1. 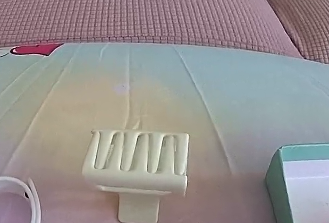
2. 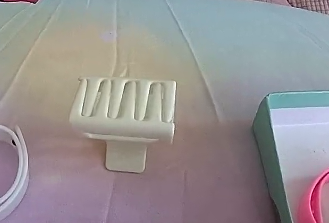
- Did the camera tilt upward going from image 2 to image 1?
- Yes
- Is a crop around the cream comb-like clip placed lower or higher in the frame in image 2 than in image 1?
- Higher
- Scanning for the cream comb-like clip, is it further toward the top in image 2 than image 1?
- Yes
